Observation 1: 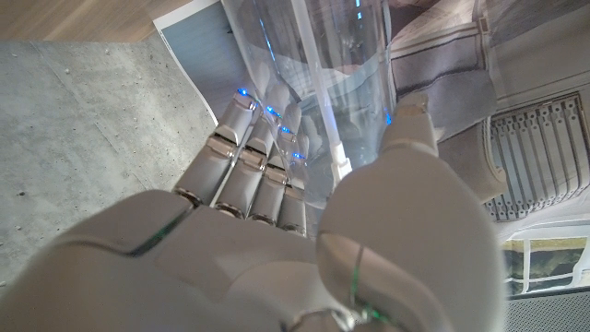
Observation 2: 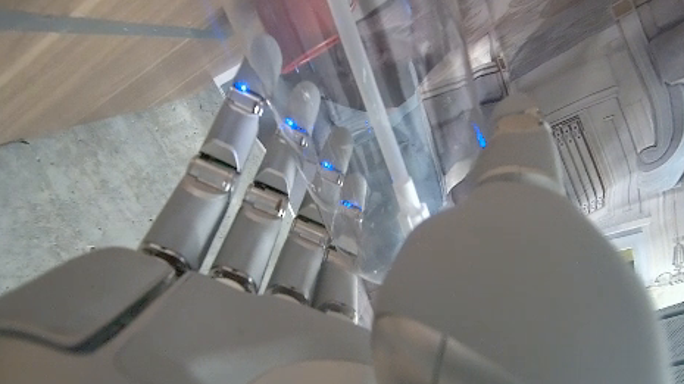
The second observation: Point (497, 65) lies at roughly 26.6 in from the camera.
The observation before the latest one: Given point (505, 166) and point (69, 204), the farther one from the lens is point (505, 166).
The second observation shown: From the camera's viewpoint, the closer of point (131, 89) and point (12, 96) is point (12, 96).
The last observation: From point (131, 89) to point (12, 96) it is 6.8 in.
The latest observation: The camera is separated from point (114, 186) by 18.5 in.
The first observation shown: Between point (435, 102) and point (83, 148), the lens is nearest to point (83, 148).
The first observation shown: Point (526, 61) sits 13.2 in from the camera.
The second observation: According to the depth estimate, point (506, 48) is 26.2 in from the camera.
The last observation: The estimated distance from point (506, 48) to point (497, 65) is 1.2 in.
